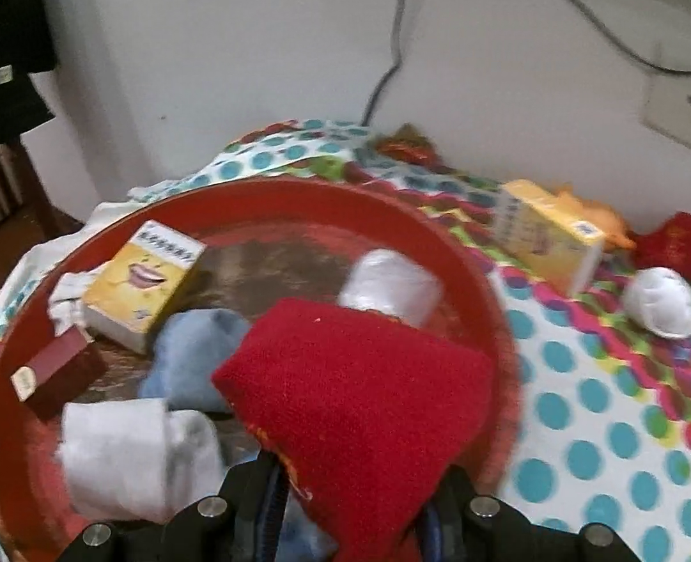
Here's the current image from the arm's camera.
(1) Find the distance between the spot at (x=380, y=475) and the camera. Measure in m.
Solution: ~0.077 metres
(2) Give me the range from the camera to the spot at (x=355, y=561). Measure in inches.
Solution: ~3.0 inches
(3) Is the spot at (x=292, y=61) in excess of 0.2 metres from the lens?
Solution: yes
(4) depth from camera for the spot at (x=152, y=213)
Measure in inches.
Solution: ~11.7 inches
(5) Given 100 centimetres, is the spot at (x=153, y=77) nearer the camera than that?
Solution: yes
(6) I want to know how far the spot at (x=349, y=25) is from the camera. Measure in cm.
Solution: ~36.9 centimetres
